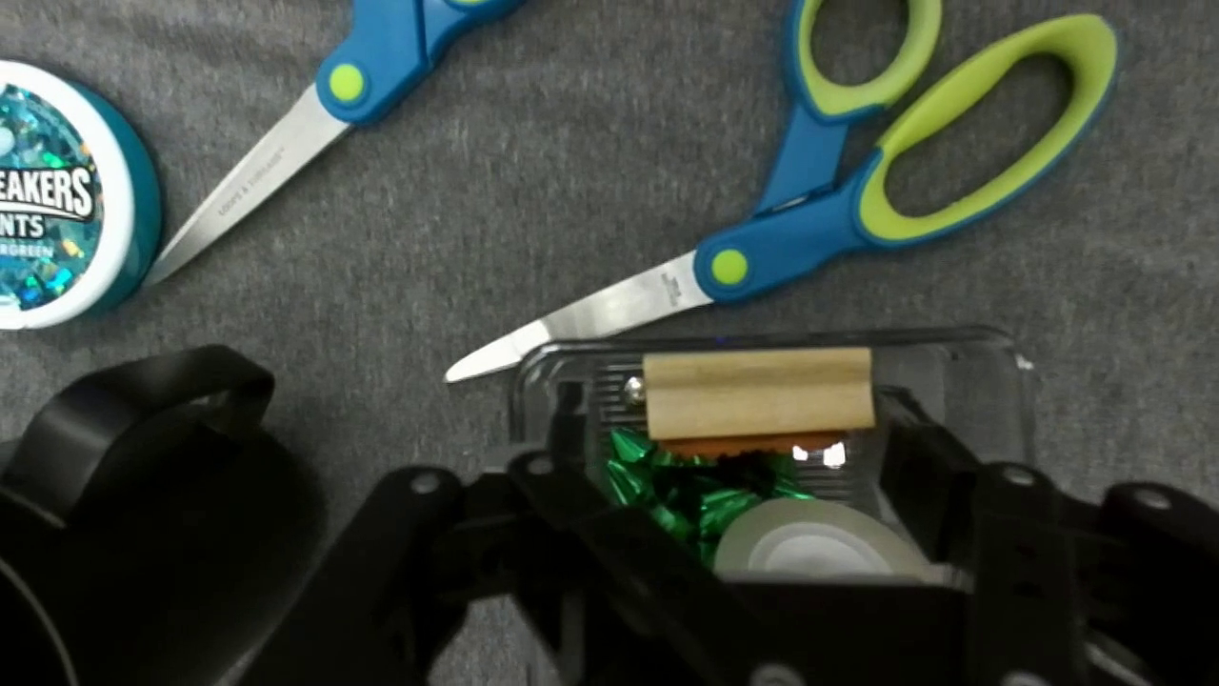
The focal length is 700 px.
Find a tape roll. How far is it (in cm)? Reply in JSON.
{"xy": [820, 544], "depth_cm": 17.4}
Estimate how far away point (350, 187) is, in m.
0.214
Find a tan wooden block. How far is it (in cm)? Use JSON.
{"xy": [759, 393], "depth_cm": 16.2}
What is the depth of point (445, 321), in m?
0.218
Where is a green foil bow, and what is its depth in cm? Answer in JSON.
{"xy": [706, 500], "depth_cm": 19.4}
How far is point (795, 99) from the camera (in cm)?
19.3
